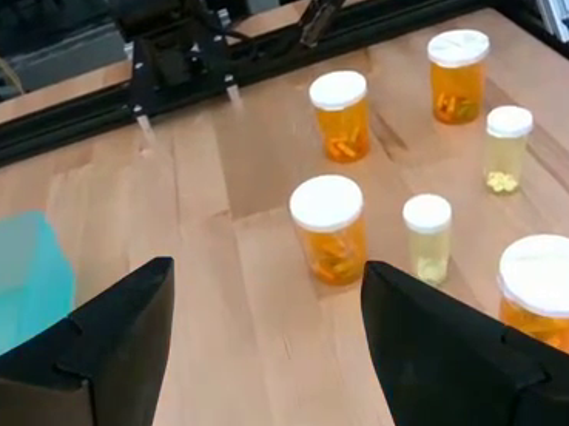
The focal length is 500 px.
Input: Along the approach direction, how far must the gripper still advance to reach the white cap located at (554, 278)? A rough figure will do.
Output: In the gripper's forward direction, the gap from the tips to the white cap located at (554, 278) measures 11 centimeters.
Input: How far would the fingers have to move in a straight line to touch the small medicine bottle located at (329, 198)? A rough figure will do.
Output: From the end effector fingertips to the small medicine bottle located at (329, 198) it is 21 centimeters.
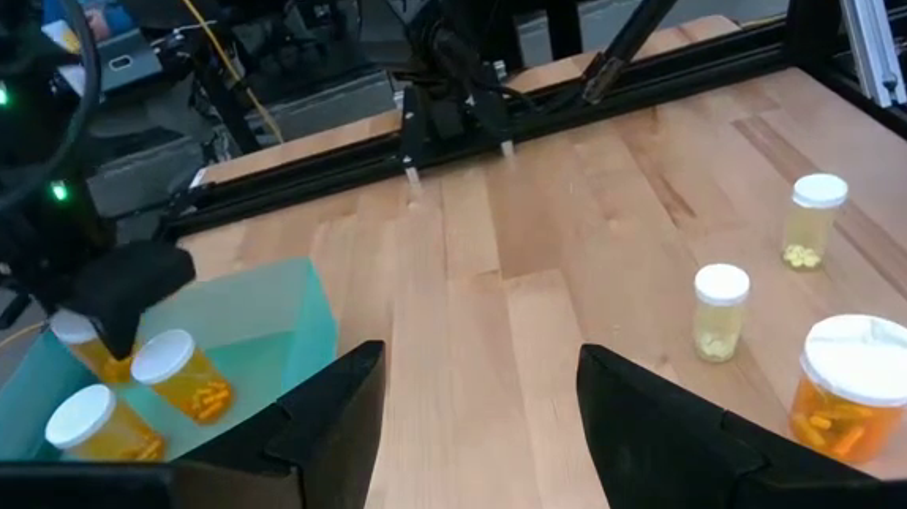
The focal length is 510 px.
Input: Along the approach direction, how far must the gripper still advance to reach the small medicine bottle located at (722, 280)? A rough figure will do.
Output: In the gripper's forward direction, the gap from the tips to the small medicine bottle located at (722, 280) measures 17 centimeters.
Input: How far would the fingers have to move in a straight line to touch the white cap located at (866, 359)? A rough figure will do.
Output: From the end effector fingertips to the white cap located at (866, 359) it is 21 centimeters.
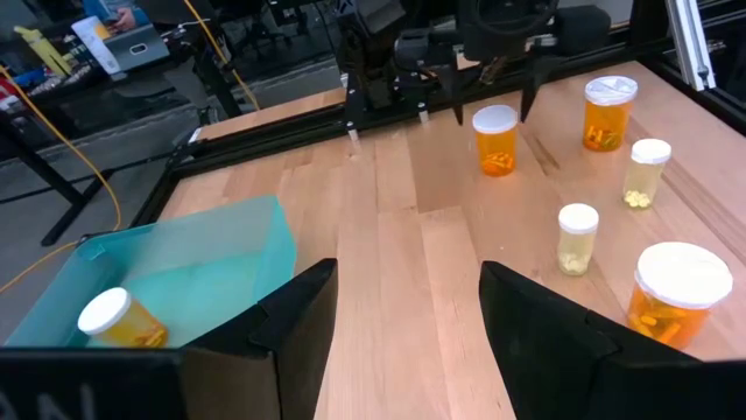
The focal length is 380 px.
Input: Along the approach direction, how far must the gripper still advance to reach the white cap located at (682, 274)? A rough figure will do.
Output: In the gripper's forward direction, the gap from the tips to the white cap located at (682, 274) measures 10 centimeters.
Input: How far would the fingers have to move in a straight line to touch the small medicine bottle located at (578, 215)? A rough figure will do.
Output: From the end effector fingertips to the small medicine bottle located at (578, 215) it is 22 centimeters.
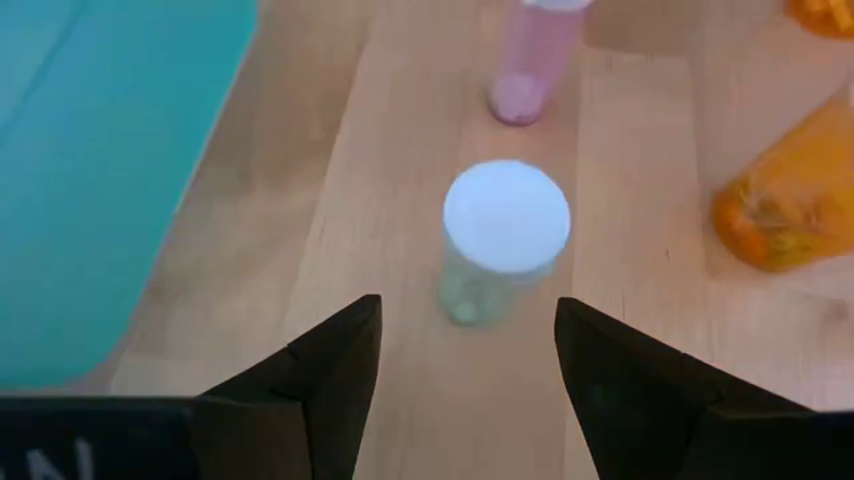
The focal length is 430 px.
Input: Along the approach direction, how far must the gripper still advance to reach the small pink medicine bottle located at (543, 28)? A rough figure will do.
Output: In the gripper's forward direction, the gap from the tips to the small pink medicine bottle located at (543, 28) measures 5 centimeters.
Input: How far would the fingers have to move in a straight line to touch the white cap located at (505, 215)? A rough figure will do.
Output: From the end effector fingertips to the white cap located at (505, 215) it is 3 centimeters.
